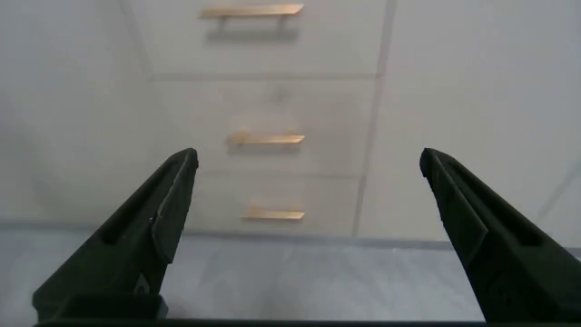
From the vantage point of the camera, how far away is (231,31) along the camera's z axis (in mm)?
487

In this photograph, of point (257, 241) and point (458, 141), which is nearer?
point (458, 141)

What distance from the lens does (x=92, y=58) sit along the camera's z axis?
543 mm

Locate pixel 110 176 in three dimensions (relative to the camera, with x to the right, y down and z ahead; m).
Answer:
(-0.470, 0.037, 0.778)

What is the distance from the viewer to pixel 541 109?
0.536 meters

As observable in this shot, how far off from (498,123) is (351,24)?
0.346m

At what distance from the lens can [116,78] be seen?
567 mm

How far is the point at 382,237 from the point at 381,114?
0.416m

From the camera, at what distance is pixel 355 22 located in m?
0.461

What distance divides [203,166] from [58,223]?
0.616 m

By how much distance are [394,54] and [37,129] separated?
30.93 inches

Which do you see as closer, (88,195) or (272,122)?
(272,122)

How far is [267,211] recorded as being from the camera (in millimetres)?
814

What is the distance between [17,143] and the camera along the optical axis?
2.367 ft

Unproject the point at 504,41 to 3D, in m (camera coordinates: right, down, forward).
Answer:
(0.338, -0.191, 0.464)

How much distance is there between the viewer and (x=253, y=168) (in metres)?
0.705

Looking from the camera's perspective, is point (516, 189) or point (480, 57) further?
point (516, 189)

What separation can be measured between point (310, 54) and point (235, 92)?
0.517 ft

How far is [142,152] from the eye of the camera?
27.67 inches

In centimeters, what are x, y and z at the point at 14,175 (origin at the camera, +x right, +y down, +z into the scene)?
(-76.0, 3.6, 81.6)

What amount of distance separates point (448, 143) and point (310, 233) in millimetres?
446
